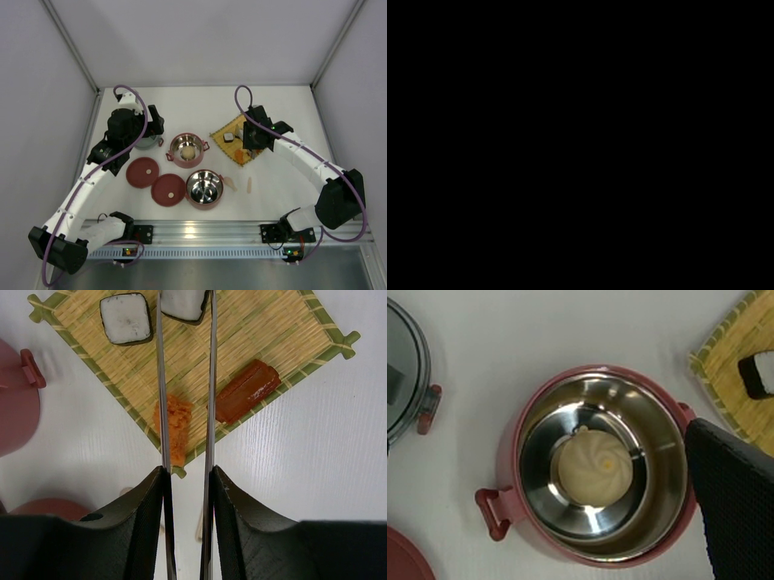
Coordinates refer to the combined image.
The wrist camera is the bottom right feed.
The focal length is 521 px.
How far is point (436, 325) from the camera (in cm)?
43.7
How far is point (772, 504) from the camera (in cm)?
9.5
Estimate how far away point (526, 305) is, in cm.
46.2
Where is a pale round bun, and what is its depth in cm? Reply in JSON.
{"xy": [592, 464], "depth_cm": 39.0}
